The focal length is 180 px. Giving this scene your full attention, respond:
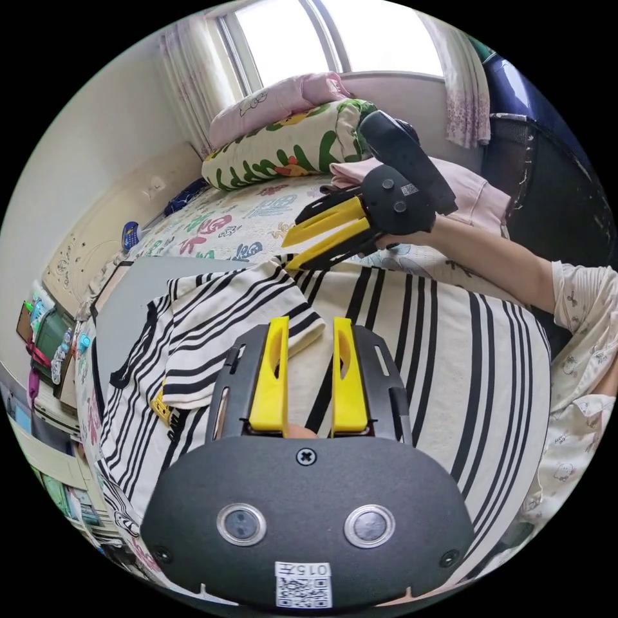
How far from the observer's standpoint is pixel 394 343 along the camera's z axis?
0.256 metres

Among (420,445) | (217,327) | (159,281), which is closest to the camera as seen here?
(420,445)

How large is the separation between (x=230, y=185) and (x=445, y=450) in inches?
68.98

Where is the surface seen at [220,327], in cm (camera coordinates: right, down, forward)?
(-19.1, 2.5, 34.7)

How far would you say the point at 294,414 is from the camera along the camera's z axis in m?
0.226

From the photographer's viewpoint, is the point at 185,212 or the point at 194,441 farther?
the point at 185,212

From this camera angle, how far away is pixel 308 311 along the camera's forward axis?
0.986 ft

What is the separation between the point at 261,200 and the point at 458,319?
3.090 ft

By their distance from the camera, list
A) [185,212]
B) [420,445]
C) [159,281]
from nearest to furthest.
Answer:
[420,445]
[159,281]
[185,212]

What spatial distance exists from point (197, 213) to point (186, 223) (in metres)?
0.127

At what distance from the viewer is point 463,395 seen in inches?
7.47

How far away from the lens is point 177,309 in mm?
415

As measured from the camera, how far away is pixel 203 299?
412mm

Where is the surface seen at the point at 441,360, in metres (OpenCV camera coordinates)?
(0.194, 0.068, 0.225)

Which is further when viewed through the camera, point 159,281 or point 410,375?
point 159,281

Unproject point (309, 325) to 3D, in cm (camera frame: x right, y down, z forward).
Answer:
(-0.4, 1.6, 28.3)

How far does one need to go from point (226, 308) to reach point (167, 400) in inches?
8.92

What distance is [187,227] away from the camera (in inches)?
36.26

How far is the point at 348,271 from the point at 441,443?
0.335m

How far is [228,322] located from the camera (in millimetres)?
347

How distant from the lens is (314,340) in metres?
0.281

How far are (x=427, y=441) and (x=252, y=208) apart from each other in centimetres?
97.2

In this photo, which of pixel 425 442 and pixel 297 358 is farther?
pixel 297 358
